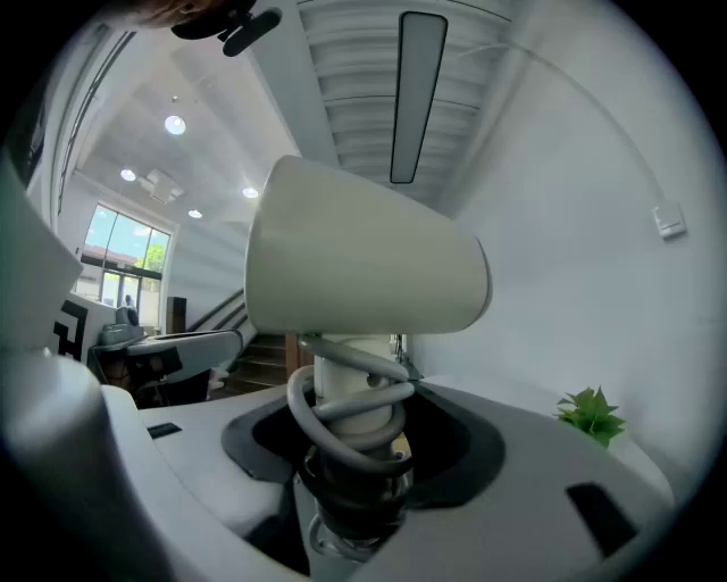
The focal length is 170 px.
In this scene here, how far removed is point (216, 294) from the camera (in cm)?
165.9

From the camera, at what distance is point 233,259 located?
194.5 centimetres

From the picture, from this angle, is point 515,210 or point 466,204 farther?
point 466,204

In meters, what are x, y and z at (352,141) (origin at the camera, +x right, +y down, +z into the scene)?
(-0.088, -1.286, 1.209)

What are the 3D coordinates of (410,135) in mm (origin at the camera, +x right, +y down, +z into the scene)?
(309, -998, 866)

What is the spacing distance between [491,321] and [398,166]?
1.310 meters

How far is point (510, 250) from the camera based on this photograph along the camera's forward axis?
2.618ft

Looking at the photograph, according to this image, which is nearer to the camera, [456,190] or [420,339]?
[456,190]

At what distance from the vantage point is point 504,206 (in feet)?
2.606

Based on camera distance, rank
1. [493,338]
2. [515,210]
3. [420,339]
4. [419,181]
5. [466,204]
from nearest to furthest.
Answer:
[515,210]
[493,338]
[466,204]
[419,181]
[420,339]

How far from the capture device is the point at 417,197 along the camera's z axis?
6.475ft

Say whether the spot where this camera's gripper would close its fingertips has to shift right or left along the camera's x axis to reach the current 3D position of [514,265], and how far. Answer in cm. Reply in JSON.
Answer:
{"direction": "right", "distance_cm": 85.9}

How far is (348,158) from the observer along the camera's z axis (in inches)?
55.03

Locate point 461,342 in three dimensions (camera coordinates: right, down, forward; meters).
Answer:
(0.907, 0.483, 1.412)

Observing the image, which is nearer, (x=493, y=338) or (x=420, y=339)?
(x=493, y=338)

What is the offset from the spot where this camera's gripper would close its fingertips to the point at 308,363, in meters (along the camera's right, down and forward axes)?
(-0.307, 0.368, 0.814)

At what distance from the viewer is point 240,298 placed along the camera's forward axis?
201.4 cm

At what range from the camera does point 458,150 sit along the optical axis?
119.4 centimetres

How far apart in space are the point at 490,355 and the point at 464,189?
1359mm

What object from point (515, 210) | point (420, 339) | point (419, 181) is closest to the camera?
point (515, 210)

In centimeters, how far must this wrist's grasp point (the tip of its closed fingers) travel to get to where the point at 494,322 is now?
123.3

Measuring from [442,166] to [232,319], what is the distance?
2992 mm

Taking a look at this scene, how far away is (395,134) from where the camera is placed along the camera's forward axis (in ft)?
2.835

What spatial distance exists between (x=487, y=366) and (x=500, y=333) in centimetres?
27.5

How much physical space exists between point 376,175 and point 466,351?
1.942 metres

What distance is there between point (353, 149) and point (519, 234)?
1467 mm

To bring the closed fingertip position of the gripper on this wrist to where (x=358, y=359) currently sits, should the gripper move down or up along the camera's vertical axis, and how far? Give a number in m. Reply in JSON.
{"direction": "up", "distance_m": 0.023}
